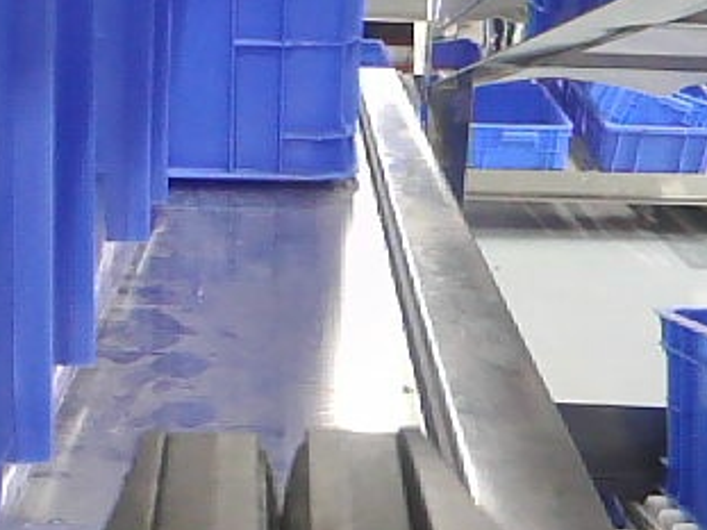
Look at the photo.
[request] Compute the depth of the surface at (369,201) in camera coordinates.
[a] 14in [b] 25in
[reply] b
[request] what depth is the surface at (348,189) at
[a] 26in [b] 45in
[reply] a
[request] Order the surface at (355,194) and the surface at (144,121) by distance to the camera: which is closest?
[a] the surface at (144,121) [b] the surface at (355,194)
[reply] a
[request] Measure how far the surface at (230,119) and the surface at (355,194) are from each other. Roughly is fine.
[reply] 3in
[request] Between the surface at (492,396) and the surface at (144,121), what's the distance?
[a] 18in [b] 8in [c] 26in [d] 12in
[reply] b
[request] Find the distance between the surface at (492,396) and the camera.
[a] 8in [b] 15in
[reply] b
